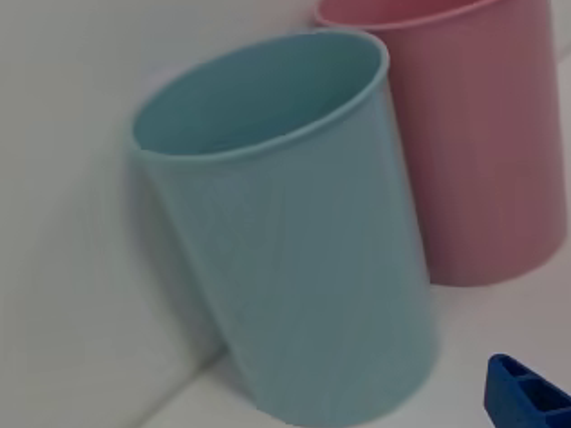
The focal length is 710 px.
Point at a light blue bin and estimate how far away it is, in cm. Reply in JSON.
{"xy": [302, 233], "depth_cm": 39.5}
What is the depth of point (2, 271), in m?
0.443
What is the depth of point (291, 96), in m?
0.503
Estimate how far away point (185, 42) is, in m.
0.487
